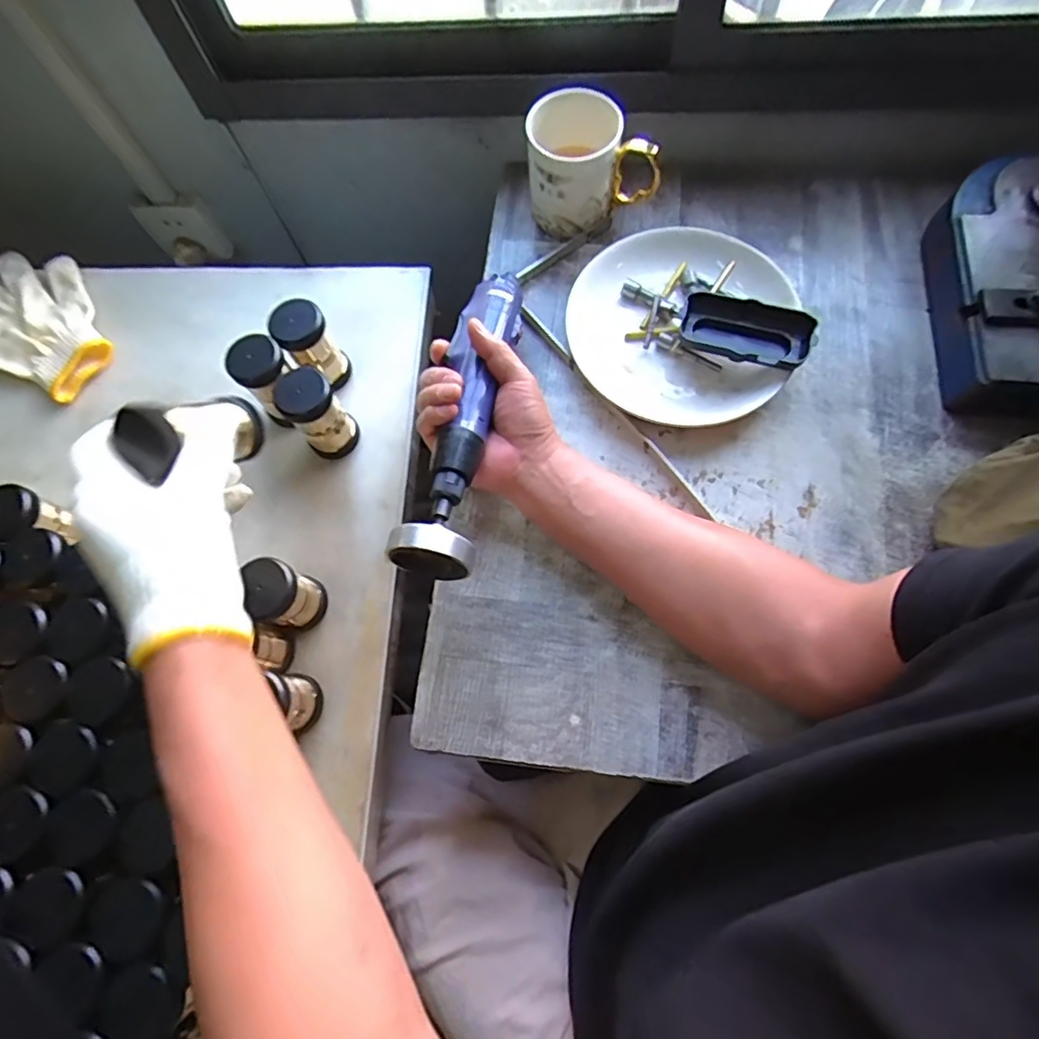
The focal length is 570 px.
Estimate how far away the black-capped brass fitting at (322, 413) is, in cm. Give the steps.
Opposite edges: (283, 374), (352, 451)
Actual span ≈ 9.0 cm
Apparent span = sqrt((352 - 283)^2 + (451 - 374)^2) = 103 px
Distance = focal length * actual span / apparent span = 570 * 9.0 / 103 = 49.8 cm
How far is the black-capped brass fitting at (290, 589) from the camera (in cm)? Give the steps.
Opposite edges: (245, 594), (327, 594)
Actual span ≈ 6.4 cm
Apparent span = 327 - 245 = 82 px
Distance = focal length * actual span / apparent span = 570 * 6.4 / 82 = 44.5 cm
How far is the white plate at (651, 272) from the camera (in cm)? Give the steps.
Opposite edges: (566, 309), (802, 309)
Actual span ≈ 21.5 cm
Apparent span = 802 - 566 = 236 px
Distance = focal length * actual span / apparent span = 570 * 21.5 / 236 = 51.9 cm
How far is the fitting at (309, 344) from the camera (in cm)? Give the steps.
Opposite edges: (276, 307), (348, 379)
Actual span ≈ 9.2 cm
Apparent span = sqrt((348 - 276)^2 + (379 - 307)^2) = 102 px
Distance = focal length * actual span / apparent span = 570 * 9.2 / 102 = 51.4 cm
